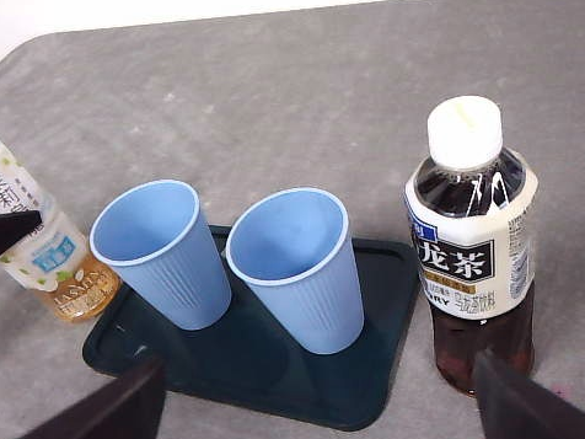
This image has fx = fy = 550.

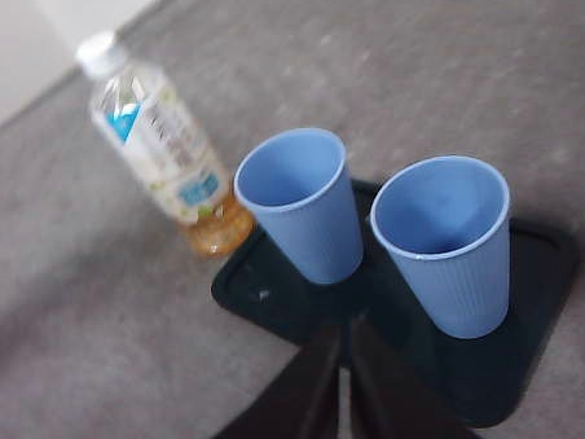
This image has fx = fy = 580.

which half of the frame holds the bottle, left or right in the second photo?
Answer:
Left.
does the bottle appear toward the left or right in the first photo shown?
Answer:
Right.
